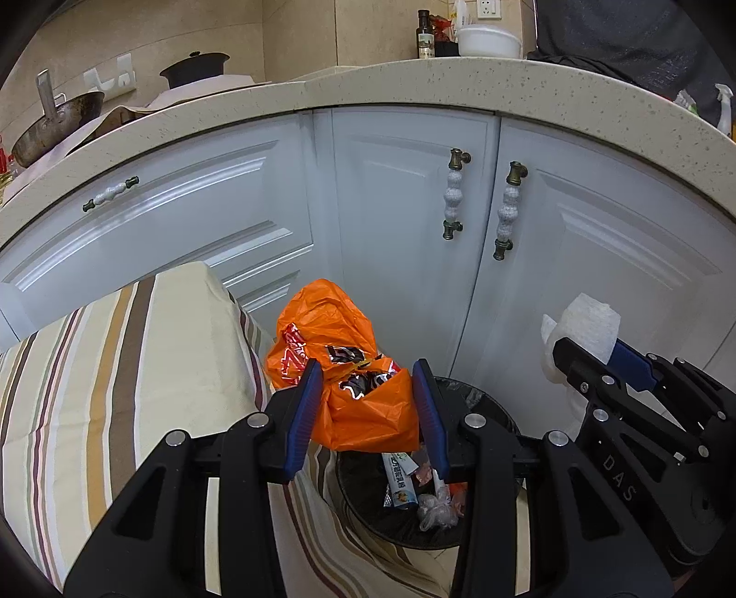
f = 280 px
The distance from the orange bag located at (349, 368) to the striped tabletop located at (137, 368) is 205 mm.
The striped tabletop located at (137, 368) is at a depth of 181 mm.
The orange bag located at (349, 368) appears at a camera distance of 120 mm.
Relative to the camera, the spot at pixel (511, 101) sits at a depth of 199 mm.
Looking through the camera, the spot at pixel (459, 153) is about 280 mm away.
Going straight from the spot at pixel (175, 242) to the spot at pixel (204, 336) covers 350 mm.
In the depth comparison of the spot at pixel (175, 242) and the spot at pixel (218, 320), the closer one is the spot at pixel (218, 320).
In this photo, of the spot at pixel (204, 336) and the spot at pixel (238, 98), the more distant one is the spot at pixel (238, 98).
